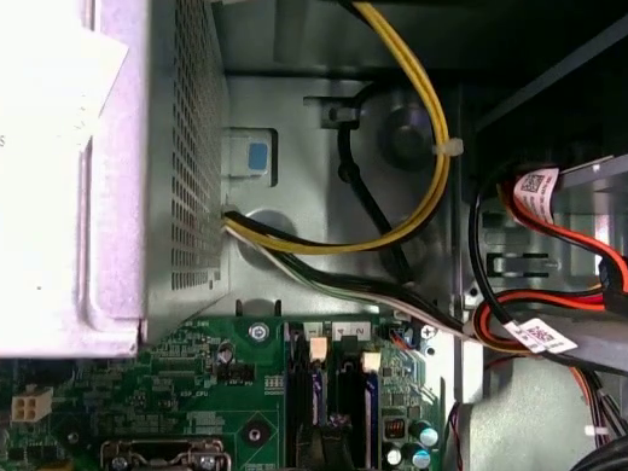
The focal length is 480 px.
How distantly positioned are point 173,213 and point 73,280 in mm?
25

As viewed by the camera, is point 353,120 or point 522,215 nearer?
point 522,215

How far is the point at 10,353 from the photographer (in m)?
0.06

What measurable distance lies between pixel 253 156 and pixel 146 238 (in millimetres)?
158

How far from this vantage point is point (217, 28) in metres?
0.17

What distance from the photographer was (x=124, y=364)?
19.4 centimetres

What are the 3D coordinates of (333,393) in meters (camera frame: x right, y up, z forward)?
(0.008, -0.066, 0.198)

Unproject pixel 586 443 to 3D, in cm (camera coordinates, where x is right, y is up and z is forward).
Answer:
(13.1, -10.1, 23.1)

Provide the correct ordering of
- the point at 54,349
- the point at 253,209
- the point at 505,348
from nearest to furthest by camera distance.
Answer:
the point at 54,349
the point at 505,348
the point at 253,209

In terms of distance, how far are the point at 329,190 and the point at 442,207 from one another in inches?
2.08

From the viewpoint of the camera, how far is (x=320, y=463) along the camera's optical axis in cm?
12.2

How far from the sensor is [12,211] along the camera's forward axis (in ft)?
0.20

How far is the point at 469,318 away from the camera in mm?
199

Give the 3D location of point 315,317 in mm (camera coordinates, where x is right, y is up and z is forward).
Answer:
(1, -36, 208)

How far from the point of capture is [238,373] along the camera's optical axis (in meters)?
0.20

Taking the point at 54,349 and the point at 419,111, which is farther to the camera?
the point at 419,111

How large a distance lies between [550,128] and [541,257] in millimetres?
77

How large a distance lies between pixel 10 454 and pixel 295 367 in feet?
0.40

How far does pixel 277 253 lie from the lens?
0.19 m

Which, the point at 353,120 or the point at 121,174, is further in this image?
the point at 353,120

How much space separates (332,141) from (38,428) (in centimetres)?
17.6

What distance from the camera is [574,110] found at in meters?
0.15

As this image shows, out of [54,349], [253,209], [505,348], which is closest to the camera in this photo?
[54,349]
